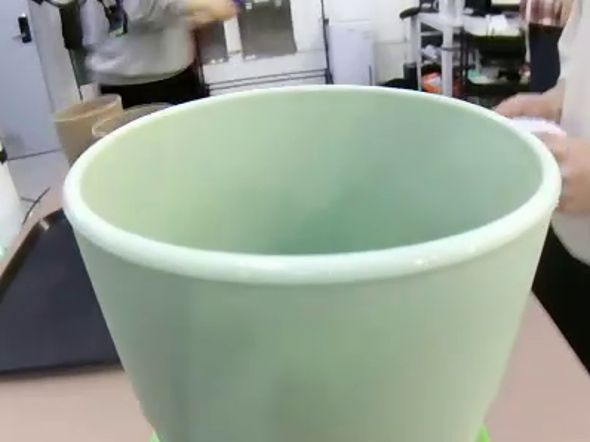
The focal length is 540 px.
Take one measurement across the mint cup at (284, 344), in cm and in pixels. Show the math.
Physical size: about 6.1 cm
Edges: (116, 344), (512, 344)
Size in pixels = 512 - 116 = 396 px
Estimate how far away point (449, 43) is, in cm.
280.0
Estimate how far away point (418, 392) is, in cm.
7.1
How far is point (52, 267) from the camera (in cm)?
58.5
